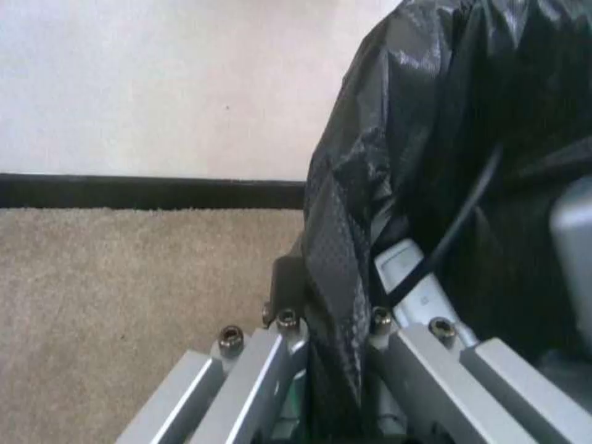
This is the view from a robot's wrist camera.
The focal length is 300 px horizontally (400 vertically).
Input: What's the z-distance of the surface at <16, 147> from the camera? Give it in cm. Leave out the unit.
Output: 46.2
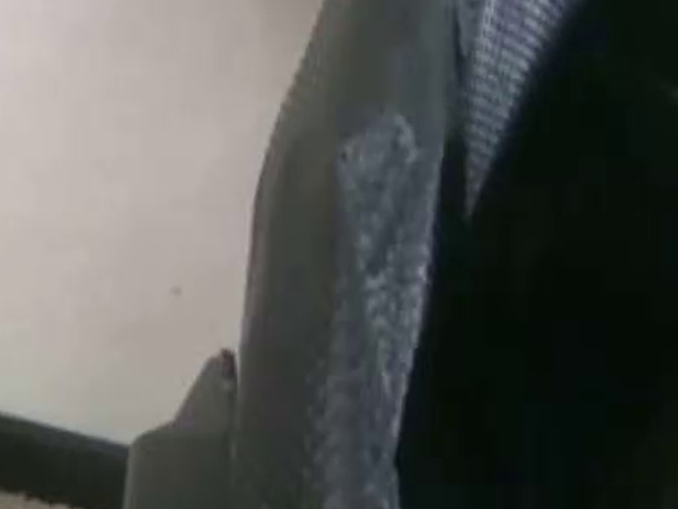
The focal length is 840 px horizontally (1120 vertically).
Input: What's the z-distance of the surface at <62, 468> from the camera? Give it in cm. Leave out the unit.
Output: 59.1
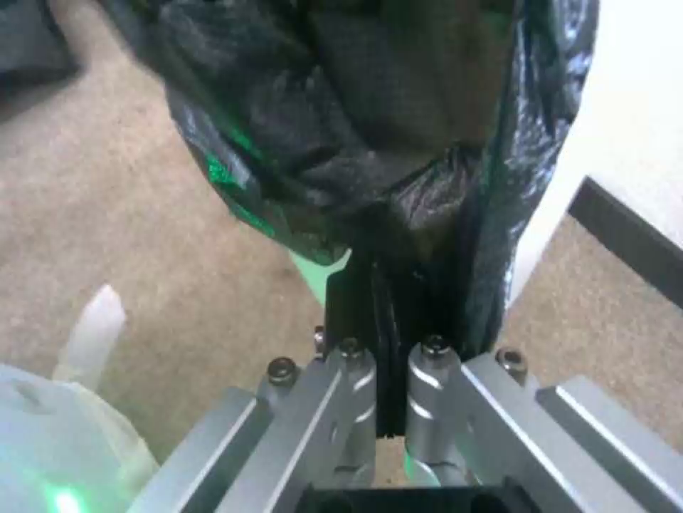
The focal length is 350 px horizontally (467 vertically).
Input: What's the z-distance of the surface at <523, 322> from the camera? Give it in cm. Leave out the unit.
Output: 46.6
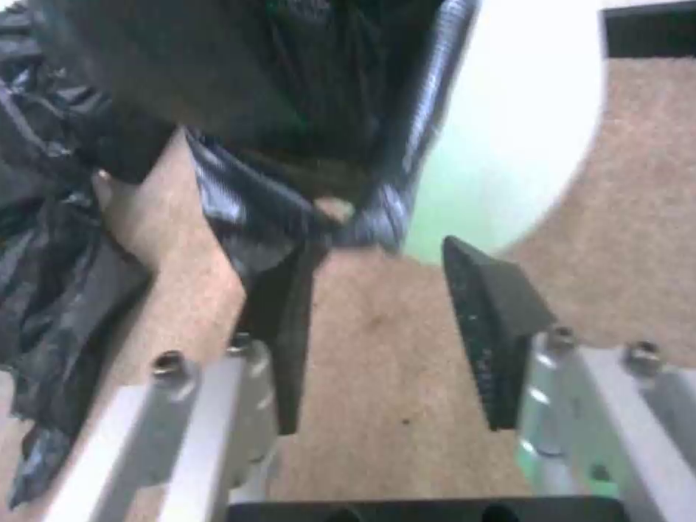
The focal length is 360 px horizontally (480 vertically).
Input: What's the z-distance of the surface at <674, 326> from the camera? Give it in cm. Leave out the unit.
Output: 35.6
